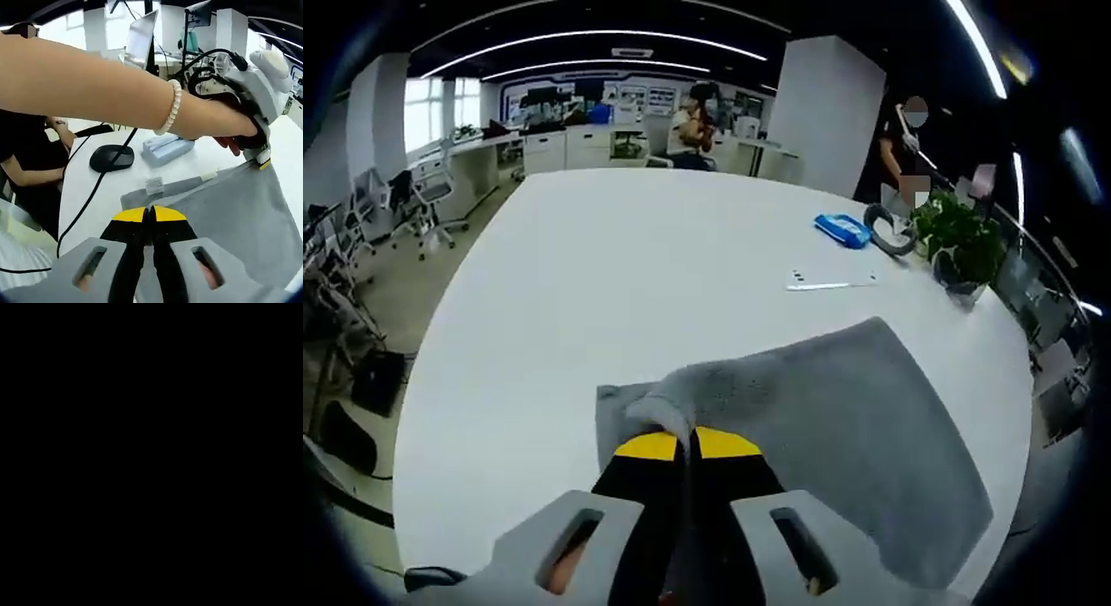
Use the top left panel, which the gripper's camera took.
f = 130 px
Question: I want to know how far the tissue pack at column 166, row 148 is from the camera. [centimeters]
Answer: Roughly 27.8 cm from the viewpoint.

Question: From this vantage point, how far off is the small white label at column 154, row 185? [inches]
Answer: Around 8.5 in.

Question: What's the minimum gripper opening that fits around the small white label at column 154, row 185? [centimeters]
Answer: Probably around 3.0 cm.

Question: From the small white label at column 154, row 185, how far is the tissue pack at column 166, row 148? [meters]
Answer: I get 0.092 m.

